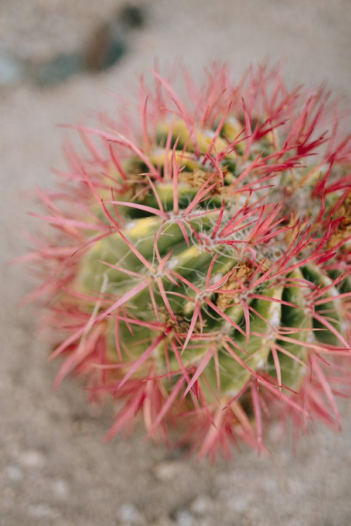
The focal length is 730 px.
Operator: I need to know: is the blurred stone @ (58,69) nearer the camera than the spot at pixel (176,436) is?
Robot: nope
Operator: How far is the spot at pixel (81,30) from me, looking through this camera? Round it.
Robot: Depth: 74 centimeters.
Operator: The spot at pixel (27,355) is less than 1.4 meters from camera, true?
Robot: yep
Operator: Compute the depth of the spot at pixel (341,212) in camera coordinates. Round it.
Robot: 48 centimeters.
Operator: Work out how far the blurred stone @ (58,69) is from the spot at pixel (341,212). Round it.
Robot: Looks like 37 centimeters.
